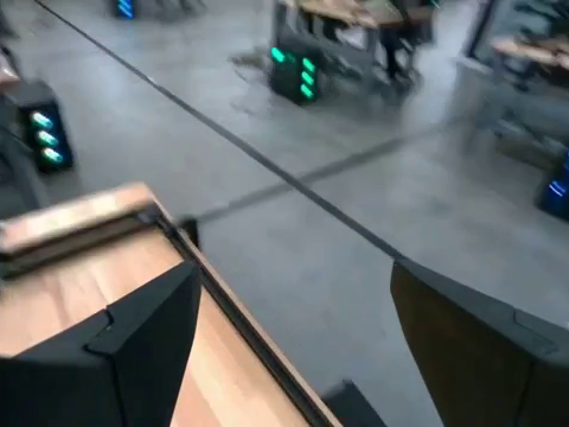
Which object lies further away from the lens, the spot at column 436, row 69 or the spot at column 422, row 174? Answer in a sentence. Answer: The spot at column 436, row 69 is further.
Hey, which is nearer the camera, the spot at column 129, row 239 or the spot at column 121, row 177? Answer in a sentence. Answer: The spot at column 129, row 239 is closer.
Distance of the spot at column 464, row 77 from the lens in m? Answer in a sentence. Answer: I'd estimate 4.69m.
depth of the spot at column 383, row 186
(Unit: m) Tell me briefly. Answer: About 2.65m.
Tell me how far into the scene the spot at column 339, row 138 sits, measured from the camera. (Unit: m) Tell me briefly. Answer: Depth: 3.22m.
